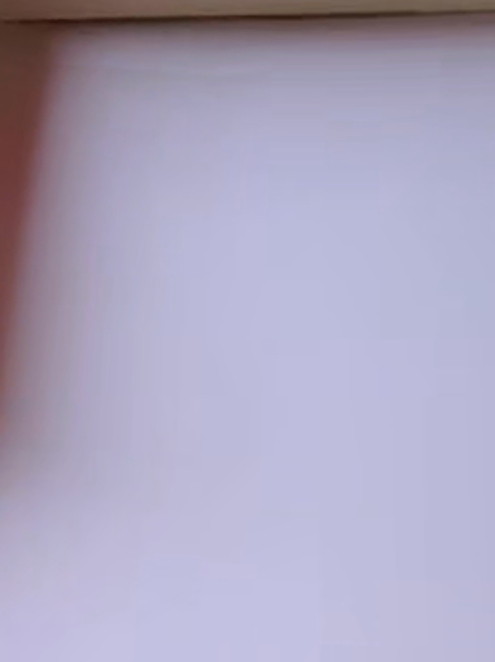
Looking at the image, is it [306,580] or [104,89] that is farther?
[104,89]

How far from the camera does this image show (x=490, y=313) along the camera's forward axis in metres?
0.503

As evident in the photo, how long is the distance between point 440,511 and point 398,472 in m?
0.023

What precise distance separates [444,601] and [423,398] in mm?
85

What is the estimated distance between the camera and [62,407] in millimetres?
451

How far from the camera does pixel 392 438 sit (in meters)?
0.479

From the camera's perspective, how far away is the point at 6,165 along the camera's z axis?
50.4 centimetres

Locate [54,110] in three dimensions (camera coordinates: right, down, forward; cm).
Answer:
(-9.4, -10.7, 52.8)

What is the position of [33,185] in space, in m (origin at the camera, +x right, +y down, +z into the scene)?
(-0.098, -0.067, 0.502)

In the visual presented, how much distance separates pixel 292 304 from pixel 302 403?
5.1 cm

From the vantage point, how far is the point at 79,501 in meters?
0.446

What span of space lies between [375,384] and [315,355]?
29 millimetres

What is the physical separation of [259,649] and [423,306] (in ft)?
0.547

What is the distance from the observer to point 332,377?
49.2 centimetres

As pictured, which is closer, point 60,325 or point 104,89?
point 60,325

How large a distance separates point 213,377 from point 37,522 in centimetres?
9.8

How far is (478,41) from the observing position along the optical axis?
23.50 inches

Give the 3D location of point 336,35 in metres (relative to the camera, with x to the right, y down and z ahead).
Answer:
(0.049, -0.163, 0.599)

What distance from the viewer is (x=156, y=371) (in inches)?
18.72

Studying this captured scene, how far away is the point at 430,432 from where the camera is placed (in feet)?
1.569
